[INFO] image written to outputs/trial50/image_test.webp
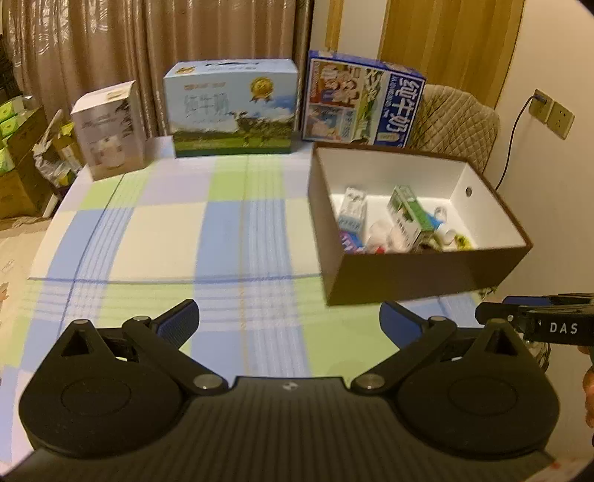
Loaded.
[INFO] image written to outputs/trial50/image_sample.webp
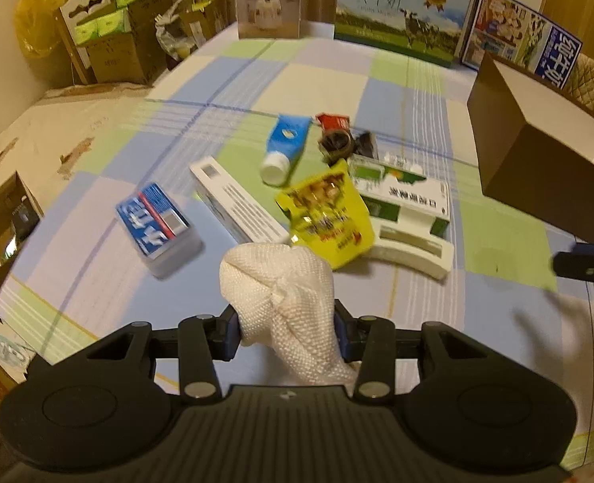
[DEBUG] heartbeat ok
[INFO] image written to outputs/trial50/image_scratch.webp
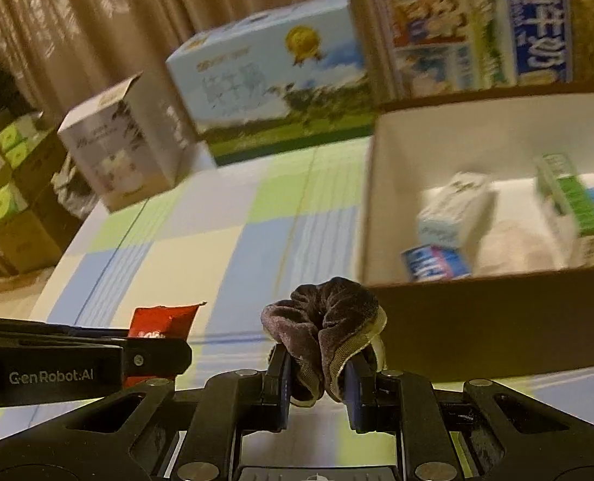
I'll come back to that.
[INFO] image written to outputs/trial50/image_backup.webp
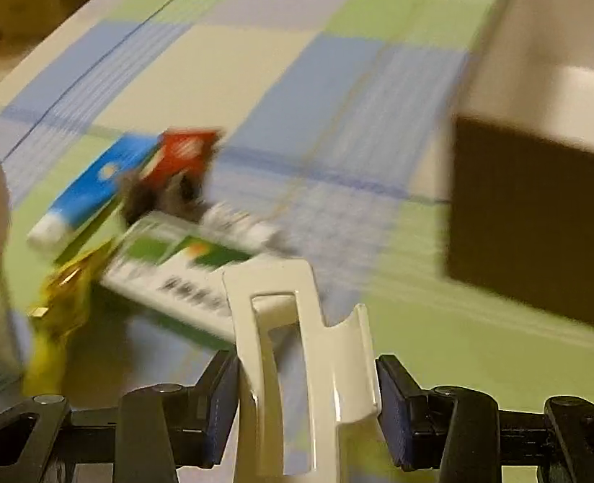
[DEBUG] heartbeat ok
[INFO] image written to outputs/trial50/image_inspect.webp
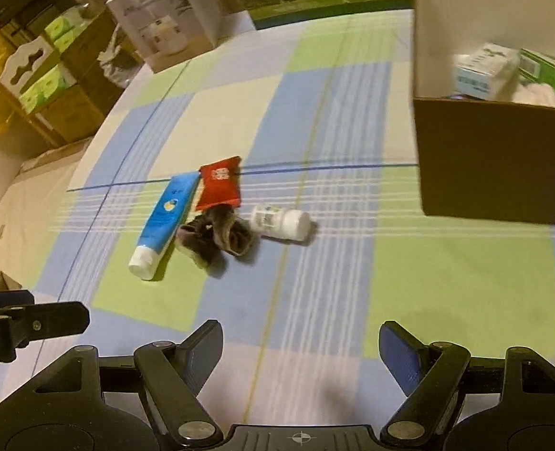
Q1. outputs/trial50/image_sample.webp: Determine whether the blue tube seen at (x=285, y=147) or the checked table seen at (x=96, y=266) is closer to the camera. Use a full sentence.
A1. From the camera's viewpoint, the closer of the blue tube seen at (x=285, y=147) and the checked table seen at (x=96, y=266) is the checked table.

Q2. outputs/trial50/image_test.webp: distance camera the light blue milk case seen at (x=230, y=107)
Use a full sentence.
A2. The light blue milk case seen at (x=230, y=107) lies at roughly 0.524 metres from the camera.

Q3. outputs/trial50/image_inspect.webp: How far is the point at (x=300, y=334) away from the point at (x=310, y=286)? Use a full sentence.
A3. The vector from the point at (x=300, y=334) to the point at (x=310, y=286) has a length of 0.040 metres.

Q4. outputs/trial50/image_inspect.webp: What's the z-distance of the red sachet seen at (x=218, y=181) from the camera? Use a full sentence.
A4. From the lens, the red sachet seen at (x=218, y=181) is about 0.357 metres away.

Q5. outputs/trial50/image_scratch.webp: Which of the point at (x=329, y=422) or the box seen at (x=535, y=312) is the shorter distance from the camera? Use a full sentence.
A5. Between the point at (x=329, y=422) and the box seen at (x=535, y=312), the one more in the foreground is the box seen at (x=535, y=312).

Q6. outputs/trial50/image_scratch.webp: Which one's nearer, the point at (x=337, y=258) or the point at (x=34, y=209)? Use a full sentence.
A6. Looking at the point at (x=337, y=258) and the point at (x=34, y=209), what sits nearer the lens is the point at (x=337, y=258).

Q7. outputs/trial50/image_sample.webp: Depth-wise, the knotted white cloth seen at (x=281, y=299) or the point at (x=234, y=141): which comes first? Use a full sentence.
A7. For the knotted white cloth seen at (x=281, y=299) versus the point at (x=234, y=141), closer to the camera is the knotted white cloth seen at (x=281, y=299).

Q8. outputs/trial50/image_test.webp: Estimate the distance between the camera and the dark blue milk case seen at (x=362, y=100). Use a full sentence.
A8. Along the camera's viewing axis, the dark blue milk case seen at (x=362, y=100) is 0.583 metres out.

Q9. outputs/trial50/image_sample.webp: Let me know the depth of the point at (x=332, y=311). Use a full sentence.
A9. The z-distance from the camera to the point at (x=332, y=311) is 0.126 metres.

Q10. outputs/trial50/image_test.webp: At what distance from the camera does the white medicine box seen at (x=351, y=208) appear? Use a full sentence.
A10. The white medicine box seen at (x=351, y=208) has a depth from the camera of 0.434 metres.

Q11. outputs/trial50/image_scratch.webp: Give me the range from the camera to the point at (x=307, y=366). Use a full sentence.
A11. Relative to the camera, the point at (x=307, y=366) sits at a depth of 0.125 metres.

